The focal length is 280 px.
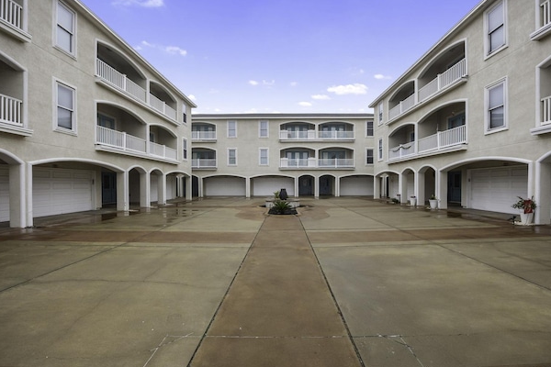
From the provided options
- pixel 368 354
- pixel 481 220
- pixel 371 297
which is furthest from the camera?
pixel 481 220

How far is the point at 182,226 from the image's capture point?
1121cm

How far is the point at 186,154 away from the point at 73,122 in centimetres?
1357

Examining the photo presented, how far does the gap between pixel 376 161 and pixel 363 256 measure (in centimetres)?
2374

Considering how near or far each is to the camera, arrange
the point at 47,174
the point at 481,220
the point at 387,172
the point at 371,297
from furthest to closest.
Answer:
the point at 387,172 → the point at 47,174 → the point at 481,220 → the point at 371,297

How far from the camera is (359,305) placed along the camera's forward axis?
403 cm

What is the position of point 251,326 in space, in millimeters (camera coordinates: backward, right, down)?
(-3483, -299, 1772)

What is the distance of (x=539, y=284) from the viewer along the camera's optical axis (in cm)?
464

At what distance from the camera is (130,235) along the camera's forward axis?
9.41m

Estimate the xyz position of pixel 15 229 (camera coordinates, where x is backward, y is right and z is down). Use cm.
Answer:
(-1062, -958, 171)

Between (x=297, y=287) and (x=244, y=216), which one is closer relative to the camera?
(x=297, y=287)

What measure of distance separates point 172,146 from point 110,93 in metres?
8.92

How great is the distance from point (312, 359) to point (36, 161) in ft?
43.8

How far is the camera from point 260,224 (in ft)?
38.5

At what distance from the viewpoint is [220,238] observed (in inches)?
349

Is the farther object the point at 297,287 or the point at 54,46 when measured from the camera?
the point at 54,46

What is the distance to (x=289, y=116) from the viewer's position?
3306cm

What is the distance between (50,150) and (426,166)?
20744 mm

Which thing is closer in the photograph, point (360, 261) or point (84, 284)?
point (84, 284)

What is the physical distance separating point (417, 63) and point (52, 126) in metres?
21.0

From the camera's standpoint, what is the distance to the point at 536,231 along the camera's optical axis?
9.42m

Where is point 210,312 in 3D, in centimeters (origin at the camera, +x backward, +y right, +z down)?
(-386, -88, 177)

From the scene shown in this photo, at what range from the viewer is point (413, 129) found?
2359cm
